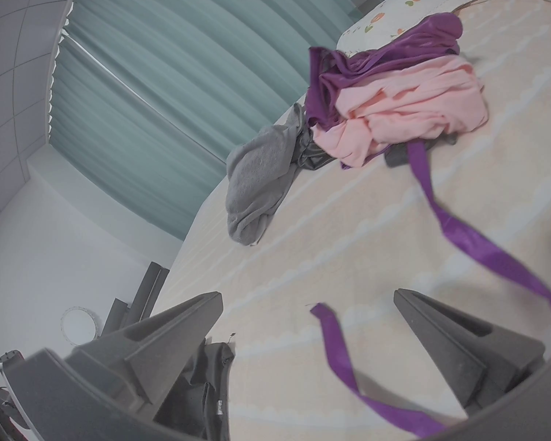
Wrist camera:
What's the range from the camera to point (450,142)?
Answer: 5.0 inches
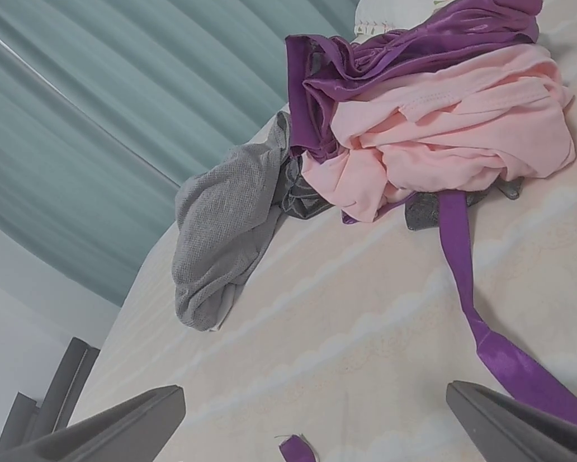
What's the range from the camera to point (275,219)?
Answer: 15.4 inches
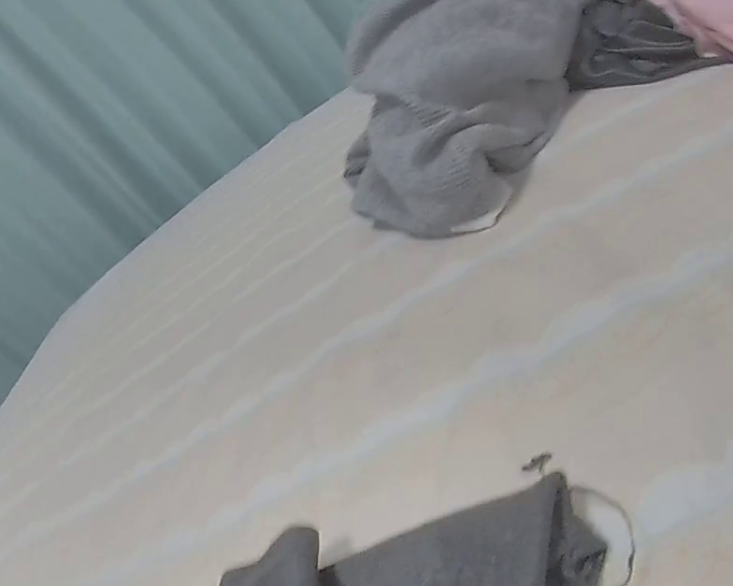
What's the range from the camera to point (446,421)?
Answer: 6.9 inches
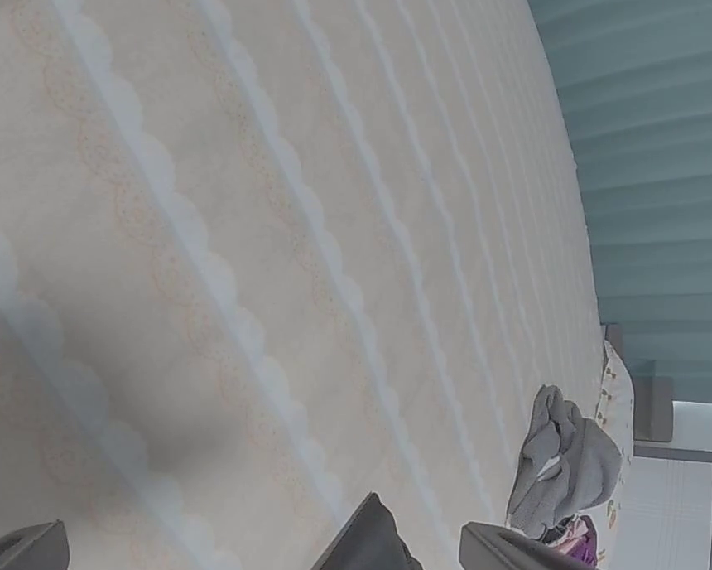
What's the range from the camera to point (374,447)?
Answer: 10.7 inches
